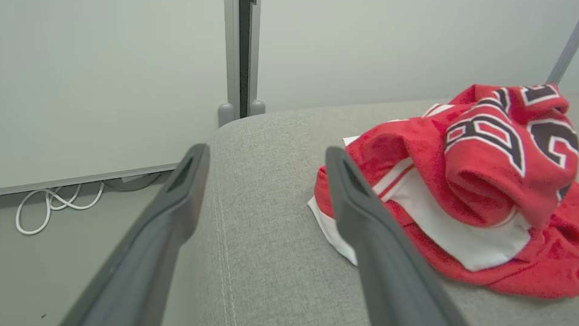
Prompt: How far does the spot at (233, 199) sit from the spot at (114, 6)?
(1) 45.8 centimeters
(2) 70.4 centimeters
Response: (1) 45.8 centimeters

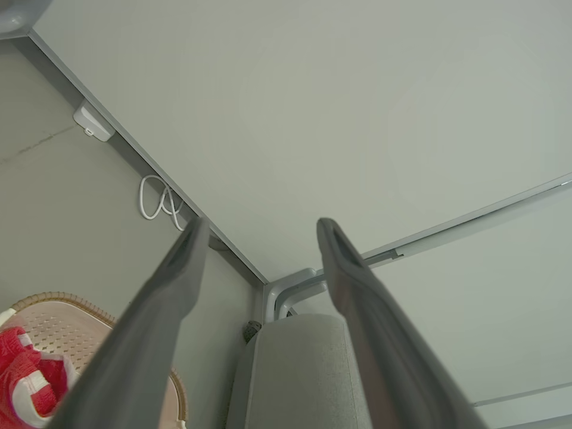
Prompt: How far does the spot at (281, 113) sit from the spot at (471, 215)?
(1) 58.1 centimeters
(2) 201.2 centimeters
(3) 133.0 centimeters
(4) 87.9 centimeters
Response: (1) 58.1 centimeters

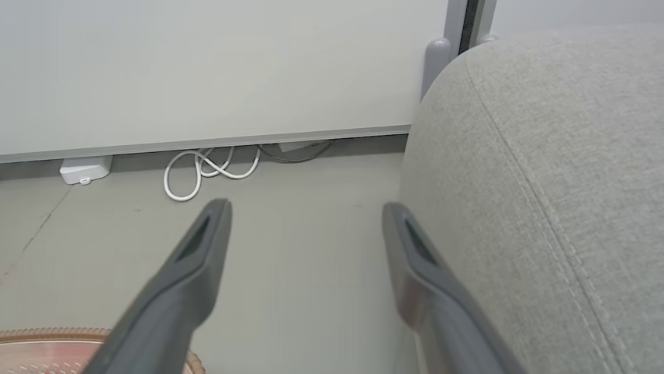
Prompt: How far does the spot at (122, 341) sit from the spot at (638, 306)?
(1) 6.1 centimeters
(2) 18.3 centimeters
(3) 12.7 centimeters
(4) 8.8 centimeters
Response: (2) 18.3 centimeters

